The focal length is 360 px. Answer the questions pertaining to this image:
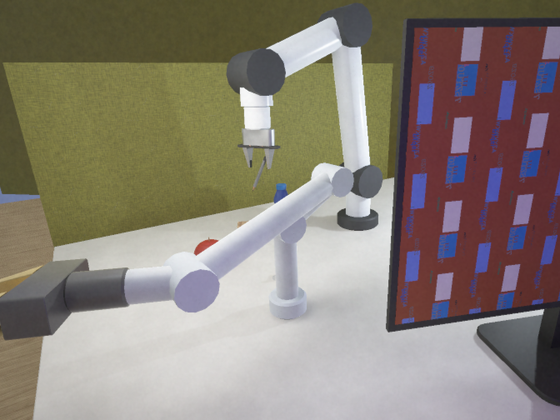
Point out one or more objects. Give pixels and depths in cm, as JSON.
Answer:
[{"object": "monitor", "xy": [534, 191], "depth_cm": 43.5}]

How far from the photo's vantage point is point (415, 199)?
0.417 meters

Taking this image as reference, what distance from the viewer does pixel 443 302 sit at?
0.471 metres

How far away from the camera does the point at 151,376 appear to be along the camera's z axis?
557mm

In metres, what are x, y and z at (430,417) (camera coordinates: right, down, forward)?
(0.195, 0.269, 0.454)

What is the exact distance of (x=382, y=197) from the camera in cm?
135.7

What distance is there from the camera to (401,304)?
1.517 feet

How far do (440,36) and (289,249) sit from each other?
1.309 ft

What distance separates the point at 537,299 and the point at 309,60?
2.189ft

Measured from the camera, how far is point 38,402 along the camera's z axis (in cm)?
52.5

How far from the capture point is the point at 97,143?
1.112 meters

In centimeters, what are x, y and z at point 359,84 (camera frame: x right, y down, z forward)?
(21.0, -32.9, 93.0)

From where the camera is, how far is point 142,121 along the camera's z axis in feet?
3.782
